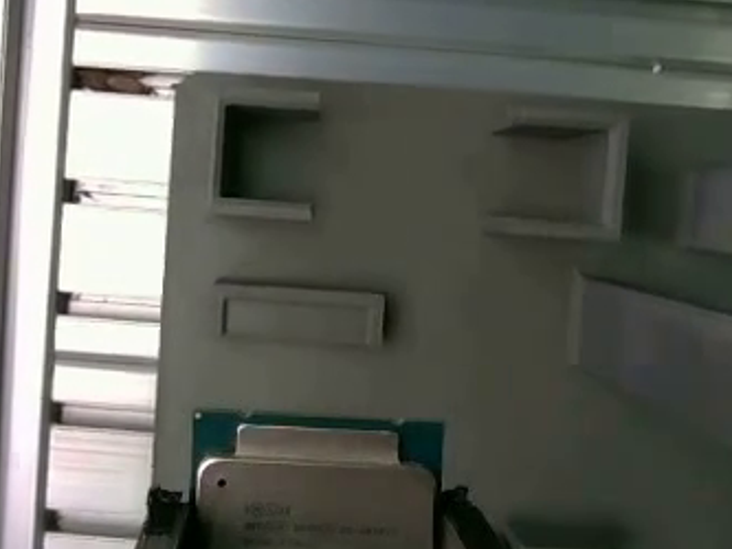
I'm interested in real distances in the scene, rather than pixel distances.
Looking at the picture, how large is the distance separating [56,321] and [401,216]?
5.01 inches

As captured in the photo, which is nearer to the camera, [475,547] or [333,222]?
[475,547]

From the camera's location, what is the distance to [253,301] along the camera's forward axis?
0.945 ft

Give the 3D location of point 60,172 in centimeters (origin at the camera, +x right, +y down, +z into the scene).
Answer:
(-10.7, -3.6, 29.5)

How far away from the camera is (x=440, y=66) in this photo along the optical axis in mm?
306

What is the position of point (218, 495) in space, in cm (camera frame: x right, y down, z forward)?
(-2.6, 3.9, 15.2)

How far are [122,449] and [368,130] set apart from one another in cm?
14.3

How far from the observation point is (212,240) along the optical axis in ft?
0.967

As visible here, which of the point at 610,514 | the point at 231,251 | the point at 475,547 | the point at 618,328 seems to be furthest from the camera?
the point at 610,514

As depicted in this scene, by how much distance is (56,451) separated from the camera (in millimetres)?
305

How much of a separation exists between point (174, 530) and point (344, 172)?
0.576 ft

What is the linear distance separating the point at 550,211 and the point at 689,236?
4.7 centimetres

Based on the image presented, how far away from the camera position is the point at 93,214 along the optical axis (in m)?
0.297

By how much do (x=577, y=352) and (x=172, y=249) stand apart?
0.144 m

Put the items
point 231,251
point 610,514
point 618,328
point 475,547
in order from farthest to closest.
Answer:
1. point 610,514
2. point 231,251
3. point 618,328
4. point 475,547

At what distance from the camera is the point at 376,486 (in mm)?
155

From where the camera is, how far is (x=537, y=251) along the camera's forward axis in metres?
0.308

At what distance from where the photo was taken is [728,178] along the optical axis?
28.6 centimetres

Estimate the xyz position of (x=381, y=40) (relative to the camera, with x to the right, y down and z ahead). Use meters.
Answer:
(0.005, -0.081, 0.303)

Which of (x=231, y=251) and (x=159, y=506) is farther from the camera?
(x=231, y=251)

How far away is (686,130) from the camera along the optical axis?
12.22 inches

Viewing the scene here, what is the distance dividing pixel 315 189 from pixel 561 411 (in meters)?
0.116

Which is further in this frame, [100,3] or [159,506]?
[100,3]
